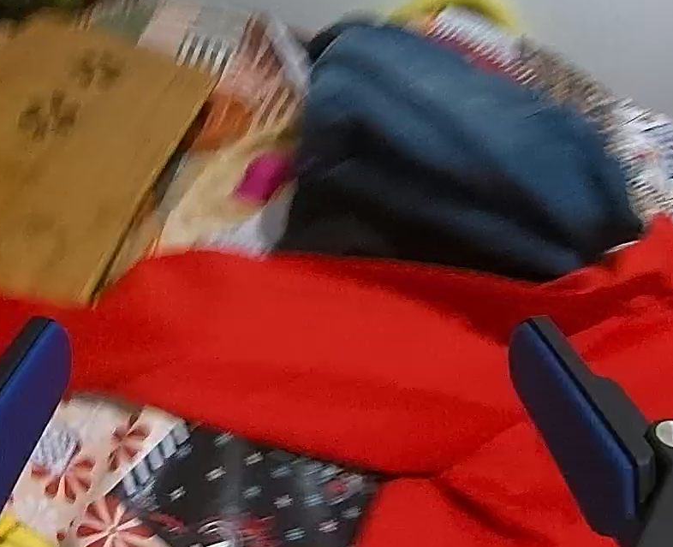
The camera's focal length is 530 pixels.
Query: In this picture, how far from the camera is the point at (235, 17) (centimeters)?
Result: 89.7 centimeters
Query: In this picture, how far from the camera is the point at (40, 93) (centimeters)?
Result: 57.3 centimeters
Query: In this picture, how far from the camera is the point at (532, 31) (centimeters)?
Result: 128.9 centimeters
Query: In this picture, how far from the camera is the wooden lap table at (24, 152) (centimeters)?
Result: 50.5 centimeters
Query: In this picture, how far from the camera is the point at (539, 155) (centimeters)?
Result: 34.1 centimeters
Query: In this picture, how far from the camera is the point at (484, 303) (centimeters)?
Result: 35.9 centimeters
